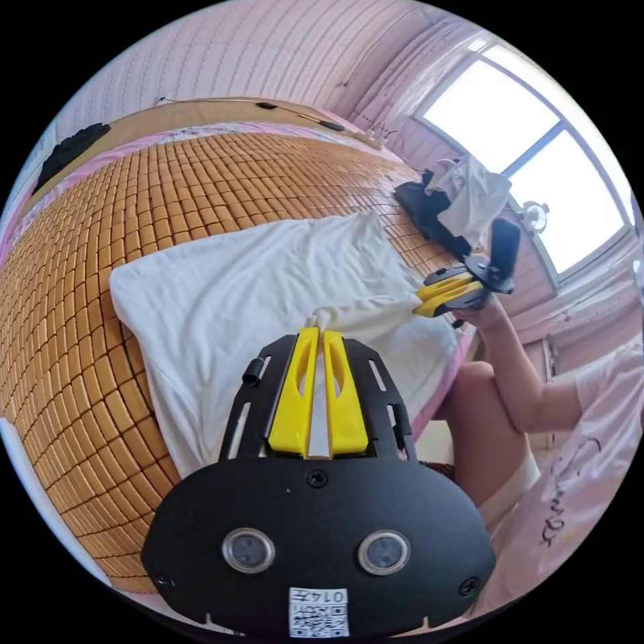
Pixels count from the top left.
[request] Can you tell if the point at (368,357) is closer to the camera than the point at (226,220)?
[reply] yep
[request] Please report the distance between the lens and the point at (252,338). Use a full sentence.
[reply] In this image, the depth of the point at (252,338) is roughly 19.3 cm.
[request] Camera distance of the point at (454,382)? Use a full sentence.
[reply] Measured from the camera, the point at (454,382) is 38.6 cm away.
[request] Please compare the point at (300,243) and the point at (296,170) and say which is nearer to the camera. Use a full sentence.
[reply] Between the point at (300,243) and the point at (296,170), the one that comes first in depth is the point at (300,243).
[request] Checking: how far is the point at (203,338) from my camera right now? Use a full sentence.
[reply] Seen from the camera, the point at (203,338) lies at a depth of 17.3 cm.
